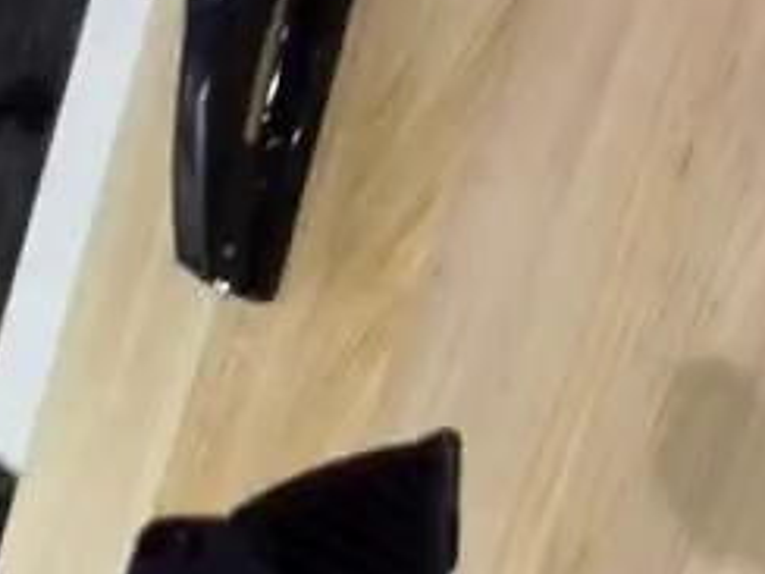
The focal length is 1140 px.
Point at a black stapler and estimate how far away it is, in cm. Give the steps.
Pixel: (261, 42)
Endpoints: (183, 39), (337, 68)
Span in the image = sqrt((337 - 183)**2 + (68 - 39)**2) = 157 px
Actual span ~ 6.2 cm
Depth = focal length * actual span / span in the image = 1140 * 6.2 / 157 = 45.0 cm
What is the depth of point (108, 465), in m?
0.528
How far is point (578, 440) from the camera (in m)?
0.404
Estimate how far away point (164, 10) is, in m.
0.500
